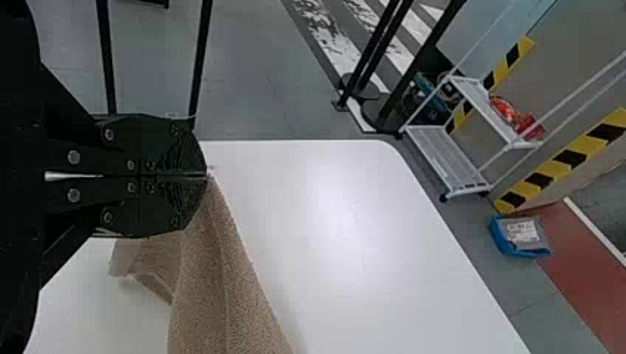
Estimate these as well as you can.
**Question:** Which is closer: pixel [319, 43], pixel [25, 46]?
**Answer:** pixel [25, 46]

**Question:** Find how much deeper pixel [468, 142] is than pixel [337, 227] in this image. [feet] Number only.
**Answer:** 5.8

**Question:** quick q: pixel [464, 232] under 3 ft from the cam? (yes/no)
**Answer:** no

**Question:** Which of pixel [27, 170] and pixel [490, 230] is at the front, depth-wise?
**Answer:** pixel [27, 170]

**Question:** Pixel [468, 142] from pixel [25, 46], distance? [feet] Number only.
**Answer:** 7.8

